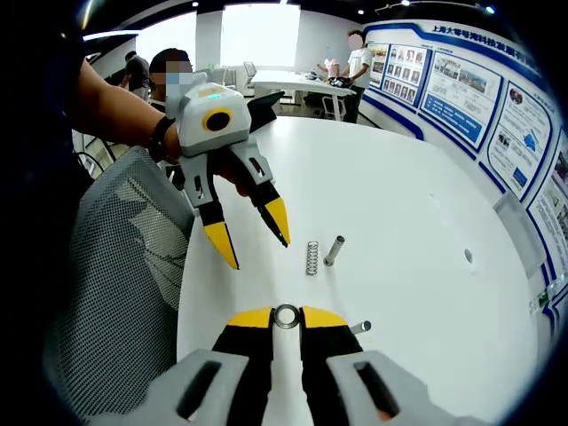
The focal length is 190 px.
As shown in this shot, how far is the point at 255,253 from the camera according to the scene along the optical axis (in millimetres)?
270

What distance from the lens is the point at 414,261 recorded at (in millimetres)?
277

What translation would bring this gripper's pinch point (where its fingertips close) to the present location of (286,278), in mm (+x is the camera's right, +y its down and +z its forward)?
(-6, 19, 122)

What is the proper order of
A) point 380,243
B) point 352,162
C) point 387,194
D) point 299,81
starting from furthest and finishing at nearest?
1. point 299,81
2. point 352,162
3. point 387,194
4. point 380,243

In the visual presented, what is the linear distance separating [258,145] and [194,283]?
1.301ft

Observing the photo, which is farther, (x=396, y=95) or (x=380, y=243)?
(x=396, y=95)

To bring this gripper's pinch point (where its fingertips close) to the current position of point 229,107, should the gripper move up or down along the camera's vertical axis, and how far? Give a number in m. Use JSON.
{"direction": "up", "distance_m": 0.159}

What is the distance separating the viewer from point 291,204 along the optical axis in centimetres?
34.3

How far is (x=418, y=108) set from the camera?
6.108 feet

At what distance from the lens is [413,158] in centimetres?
57.8

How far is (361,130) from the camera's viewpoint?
2.241 ft

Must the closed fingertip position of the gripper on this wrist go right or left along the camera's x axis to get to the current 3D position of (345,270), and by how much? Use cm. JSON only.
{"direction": "right", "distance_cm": 8.2}

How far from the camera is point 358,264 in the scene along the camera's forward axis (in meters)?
0.269

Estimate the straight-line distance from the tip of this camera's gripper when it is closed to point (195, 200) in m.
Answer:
0.128

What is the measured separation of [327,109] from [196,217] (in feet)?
7.517

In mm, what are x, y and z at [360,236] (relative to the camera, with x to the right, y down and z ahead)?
(126, 30, 305)

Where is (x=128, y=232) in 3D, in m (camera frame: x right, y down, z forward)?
(-0.210, 0.017, 0.181)

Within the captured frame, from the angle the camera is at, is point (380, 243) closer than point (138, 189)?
No

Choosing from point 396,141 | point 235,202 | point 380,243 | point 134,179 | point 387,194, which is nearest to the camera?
point 134,179

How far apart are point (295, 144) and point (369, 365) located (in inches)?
21.19

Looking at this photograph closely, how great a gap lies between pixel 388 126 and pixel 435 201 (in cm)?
303.9

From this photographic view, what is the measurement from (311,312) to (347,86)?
99.20 inches

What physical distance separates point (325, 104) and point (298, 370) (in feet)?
8.052

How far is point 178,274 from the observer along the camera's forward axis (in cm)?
25.5

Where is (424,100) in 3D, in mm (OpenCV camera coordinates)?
(1912, -1654, 1689)

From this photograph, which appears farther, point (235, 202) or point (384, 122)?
point (384, 122)

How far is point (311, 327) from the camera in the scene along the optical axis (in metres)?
0.086
